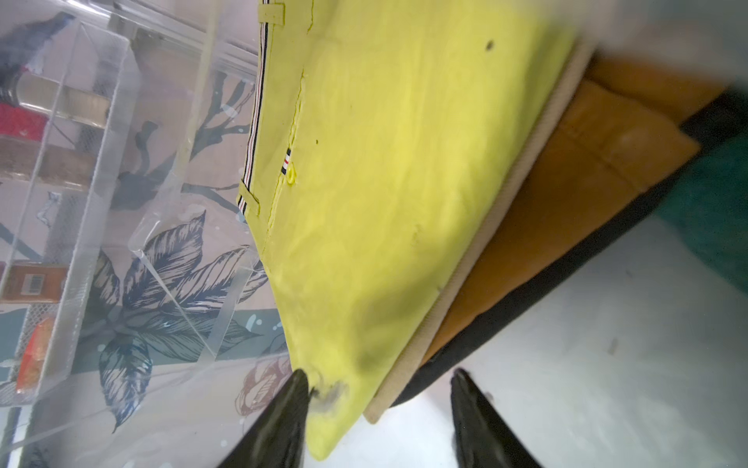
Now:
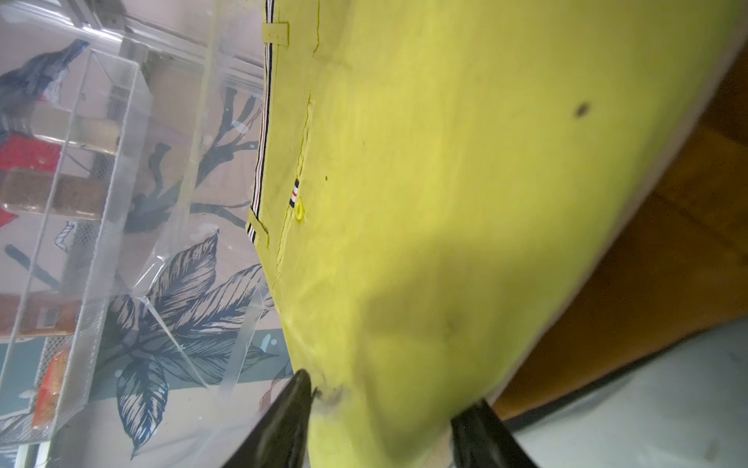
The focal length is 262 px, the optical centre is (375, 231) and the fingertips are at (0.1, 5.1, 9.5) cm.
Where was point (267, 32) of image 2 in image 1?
[264, 12]
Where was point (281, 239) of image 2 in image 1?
[272, 205]
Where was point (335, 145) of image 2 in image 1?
[325, 111]
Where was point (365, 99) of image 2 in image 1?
[352, 67]
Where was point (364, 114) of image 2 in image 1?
[351, 80]
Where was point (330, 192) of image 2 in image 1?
[320, 154]
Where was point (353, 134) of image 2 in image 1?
[342, 99]
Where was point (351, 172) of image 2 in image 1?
[339, 132]
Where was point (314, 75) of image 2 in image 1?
[307, 51]
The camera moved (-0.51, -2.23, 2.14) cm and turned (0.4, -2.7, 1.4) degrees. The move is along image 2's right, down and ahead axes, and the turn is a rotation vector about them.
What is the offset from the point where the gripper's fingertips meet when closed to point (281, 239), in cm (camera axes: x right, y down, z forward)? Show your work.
In image 1: (272, 205)
Lens distortion: small, but non-square pixels can throw off triangulation
Estimated depth ≈ 22.9 cm
Right of the camera = (x - centre x) × depth / focal length = (281 - 375) × 22.9 / 262 = -8.2 cm
Down from the camera = (y - centre y) × depth / focal length = (239 - 231) × 22.9 / 262 = 0.7 cm
Offset = (right, down, depth) - fingertips = (-8.2, 0.7, 22.9) - (0.1, 5.1, 9.5) = (-8.3, -4.4, 13.4) cm
Between the fingers? no
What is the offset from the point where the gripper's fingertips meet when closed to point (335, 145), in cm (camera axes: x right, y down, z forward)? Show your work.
In image 1: (325, 111)
Lens distortion: small, but non-square pixels can throw off triangulation
Estimated depth ≈ 13.8 cm
Right of the camera ≈ -2.1 cm
Down from the camera ≈ -4.2 cm
Offset = (right, down, depth) - fingertips = (-2.1, -4.2, 13.8) - (0.1, 5.1, 9.5) = (-2.2, -9.3, 4.3) cm
Between the fingers? no
